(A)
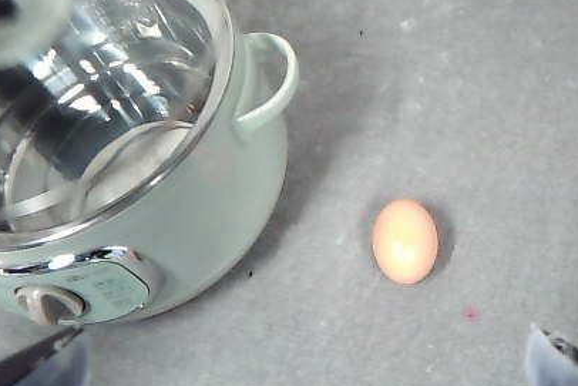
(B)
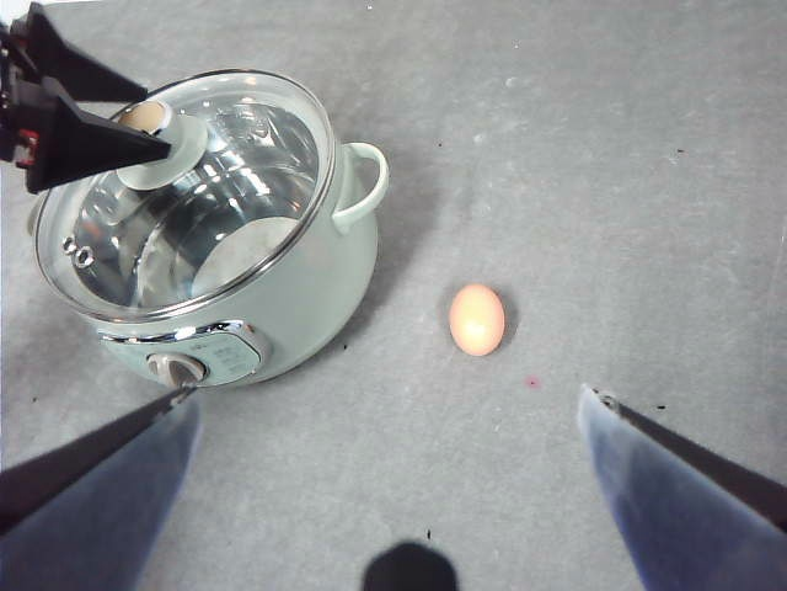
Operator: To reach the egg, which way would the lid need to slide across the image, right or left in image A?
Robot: Right
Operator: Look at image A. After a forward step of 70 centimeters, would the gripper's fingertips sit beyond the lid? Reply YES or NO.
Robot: YES
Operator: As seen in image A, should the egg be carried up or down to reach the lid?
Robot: Up
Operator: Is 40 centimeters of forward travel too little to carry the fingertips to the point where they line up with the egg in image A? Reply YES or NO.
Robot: NO
